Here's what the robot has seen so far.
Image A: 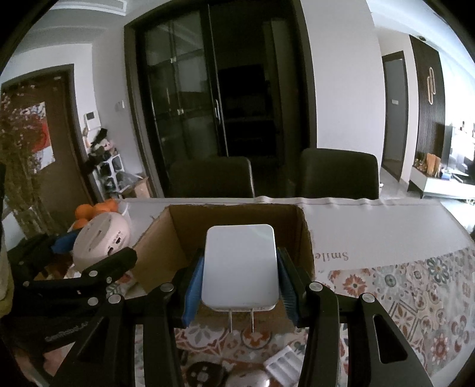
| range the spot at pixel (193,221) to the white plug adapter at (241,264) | 0.246 m |
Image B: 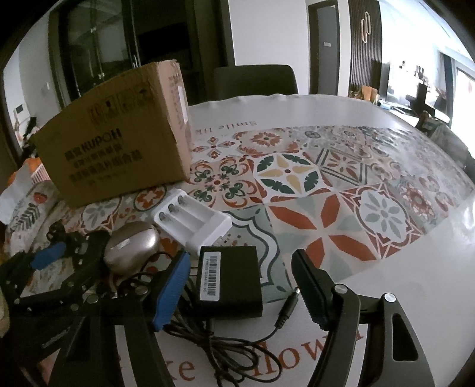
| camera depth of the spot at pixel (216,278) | 0.107 m |
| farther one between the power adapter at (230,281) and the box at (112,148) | The box |
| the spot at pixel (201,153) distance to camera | 0.278 m |
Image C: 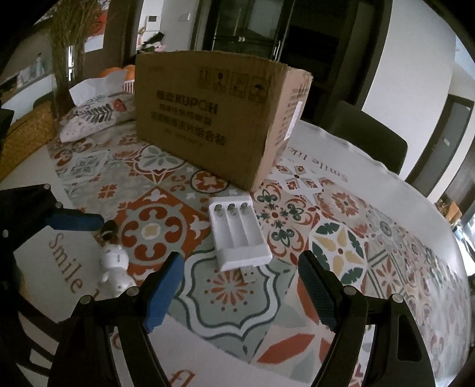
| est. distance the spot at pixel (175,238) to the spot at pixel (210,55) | 0.183 m |
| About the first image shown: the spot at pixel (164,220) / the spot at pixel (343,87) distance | 1.369 m |
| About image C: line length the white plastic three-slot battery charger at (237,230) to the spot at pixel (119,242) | 0.117 m |
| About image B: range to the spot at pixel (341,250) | 0.143 m |
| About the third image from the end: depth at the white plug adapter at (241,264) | 0.098 m |
